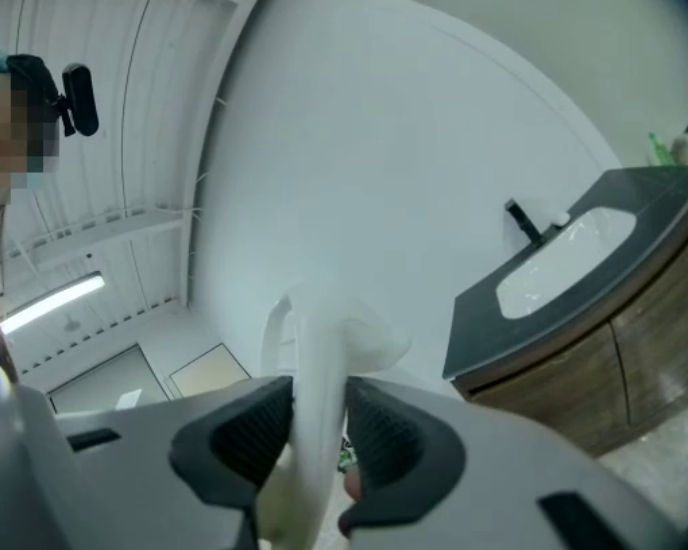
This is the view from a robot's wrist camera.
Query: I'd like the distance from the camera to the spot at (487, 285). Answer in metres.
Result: The spot at (487, 285) sits about 0.662 m away.
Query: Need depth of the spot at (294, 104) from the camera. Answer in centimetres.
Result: 83.4 cm from the camera.
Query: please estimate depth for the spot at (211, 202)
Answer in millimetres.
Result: About 1478 mm from the camera.
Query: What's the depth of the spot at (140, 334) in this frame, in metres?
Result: Close to 1.974 m.
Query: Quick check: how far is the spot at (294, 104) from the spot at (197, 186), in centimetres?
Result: Estimated: 131.9 cm.
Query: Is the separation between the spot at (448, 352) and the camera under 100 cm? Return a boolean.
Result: True
